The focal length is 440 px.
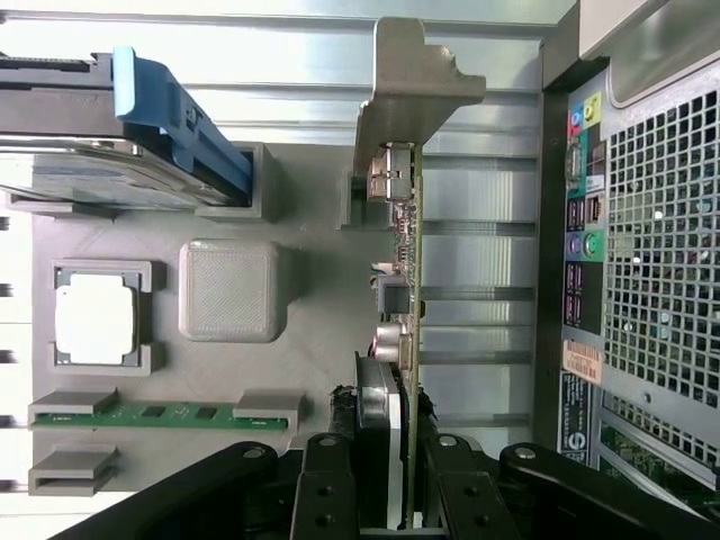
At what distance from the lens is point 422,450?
11.8 cm

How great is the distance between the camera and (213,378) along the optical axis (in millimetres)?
263

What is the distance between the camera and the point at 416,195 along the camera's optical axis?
0.122m

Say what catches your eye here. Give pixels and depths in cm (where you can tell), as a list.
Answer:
- gpu (403, 259)
- green memory stick (159, 415): 24.5 cm

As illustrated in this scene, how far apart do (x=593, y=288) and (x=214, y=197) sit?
0.191m

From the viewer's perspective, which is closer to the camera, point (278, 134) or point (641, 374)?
point (641, 374)

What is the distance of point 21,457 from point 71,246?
13.4cm

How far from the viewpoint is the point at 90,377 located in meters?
0.256

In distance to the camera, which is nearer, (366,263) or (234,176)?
(234,176)

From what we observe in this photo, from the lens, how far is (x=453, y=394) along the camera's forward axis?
0.899ft

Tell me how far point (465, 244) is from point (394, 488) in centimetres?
17.9

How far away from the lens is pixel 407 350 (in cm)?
13.2

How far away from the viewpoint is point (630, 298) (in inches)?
7.71

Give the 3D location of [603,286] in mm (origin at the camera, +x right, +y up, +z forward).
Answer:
(121, -5, 217)

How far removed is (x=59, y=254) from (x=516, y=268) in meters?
0.272

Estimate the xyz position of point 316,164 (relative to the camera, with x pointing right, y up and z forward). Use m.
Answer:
(-0.025, 0.065, 0.259)

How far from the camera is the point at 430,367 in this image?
0.273 metres

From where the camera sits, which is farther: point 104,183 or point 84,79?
point 104,183
